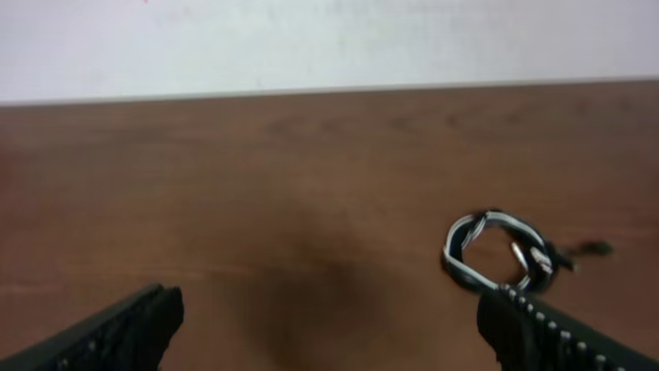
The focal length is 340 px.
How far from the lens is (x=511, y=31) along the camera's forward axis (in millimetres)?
551

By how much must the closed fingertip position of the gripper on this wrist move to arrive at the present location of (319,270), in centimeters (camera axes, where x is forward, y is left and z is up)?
(28.2, 1.3, -6.1)

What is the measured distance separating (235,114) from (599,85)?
0.684m

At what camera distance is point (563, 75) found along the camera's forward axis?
2.051 feet

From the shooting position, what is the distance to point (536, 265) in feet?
1.203

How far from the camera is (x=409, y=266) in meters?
0.382

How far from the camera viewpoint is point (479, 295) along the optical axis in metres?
0.361

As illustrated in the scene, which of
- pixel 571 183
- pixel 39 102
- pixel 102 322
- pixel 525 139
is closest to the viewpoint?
pixel 102 322

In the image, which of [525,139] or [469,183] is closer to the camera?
[469,183]

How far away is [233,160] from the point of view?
487 mm

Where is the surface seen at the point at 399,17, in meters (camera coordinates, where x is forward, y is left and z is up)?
(0.517, -0.104, 0.262)

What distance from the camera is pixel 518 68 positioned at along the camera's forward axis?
0.604 meters

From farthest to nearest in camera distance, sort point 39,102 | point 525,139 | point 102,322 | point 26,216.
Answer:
point 39,102 → point 525,139 → point 26,216 → point 102,322

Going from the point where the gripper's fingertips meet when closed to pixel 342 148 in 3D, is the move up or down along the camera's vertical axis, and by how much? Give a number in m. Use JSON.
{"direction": "up", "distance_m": 0.089}

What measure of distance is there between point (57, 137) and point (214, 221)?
317mm

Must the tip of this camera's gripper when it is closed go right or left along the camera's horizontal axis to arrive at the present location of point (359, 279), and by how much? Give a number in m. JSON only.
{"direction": "right", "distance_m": 0.032}

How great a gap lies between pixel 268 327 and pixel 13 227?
0.346 metres

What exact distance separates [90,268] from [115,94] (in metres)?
0.335

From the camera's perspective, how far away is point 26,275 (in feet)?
1.201

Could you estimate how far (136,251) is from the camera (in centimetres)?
38.8

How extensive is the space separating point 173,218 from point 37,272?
14.9cm

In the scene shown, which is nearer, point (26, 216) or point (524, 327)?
point (524, 327)

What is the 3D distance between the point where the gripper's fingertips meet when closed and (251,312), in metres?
0.280

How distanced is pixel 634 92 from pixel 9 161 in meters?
1.053

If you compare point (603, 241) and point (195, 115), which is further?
point (195, 115)

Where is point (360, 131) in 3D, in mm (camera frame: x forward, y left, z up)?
(533, -46, 87)

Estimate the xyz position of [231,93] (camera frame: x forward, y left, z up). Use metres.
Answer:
(0.590, 0.178, 0.163)
